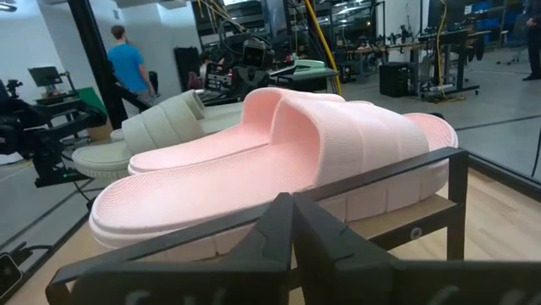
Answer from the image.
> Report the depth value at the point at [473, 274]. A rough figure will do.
It's roughly 4 cm from the lens.
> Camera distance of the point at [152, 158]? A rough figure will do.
Close to 23 cm.
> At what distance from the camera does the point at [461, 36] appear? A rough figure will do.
I'd estimate 356 cm.
